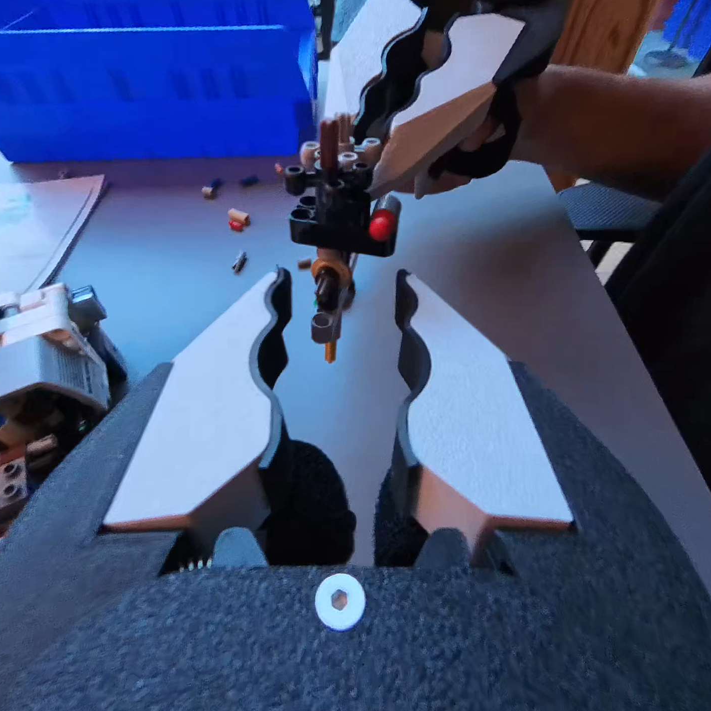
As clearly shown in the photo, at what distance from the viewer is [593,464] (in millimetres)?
74

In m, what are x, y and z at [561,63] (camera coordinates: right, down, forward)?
(0.323, -0.463, 0.604)

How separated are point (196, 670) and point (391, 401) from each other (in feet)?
0.559

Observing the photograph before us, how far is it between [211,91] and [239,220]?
0.114 m

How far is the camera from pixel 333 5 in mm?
2212

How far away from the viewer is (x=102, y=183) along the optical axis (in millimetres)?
321

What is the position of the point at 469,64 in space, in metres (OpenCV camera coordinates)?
(0.041, -0.106, 0.138)

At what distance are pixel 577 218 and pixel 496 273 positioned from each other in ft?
0.593

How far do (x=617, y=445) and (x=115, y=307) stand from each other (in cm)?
29.0

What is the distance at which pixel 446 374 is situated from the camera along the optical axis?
92 millimetres

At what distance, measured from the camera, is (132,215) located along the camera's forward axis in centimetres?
30.4

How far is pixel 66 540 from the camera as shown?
6.2 centimetres

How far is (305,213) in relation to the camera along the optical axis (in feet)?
0.371

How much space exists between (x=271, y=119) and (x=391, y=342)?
23.2 centimetres

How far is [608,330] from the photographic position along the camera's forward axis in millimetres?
242

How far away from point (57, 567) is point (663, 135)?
35.9 cm

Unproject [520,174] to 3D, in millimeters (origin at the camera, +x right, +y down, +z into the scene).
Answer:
(142, -158, 338)

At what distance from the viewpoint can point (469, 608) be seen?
0.053 m
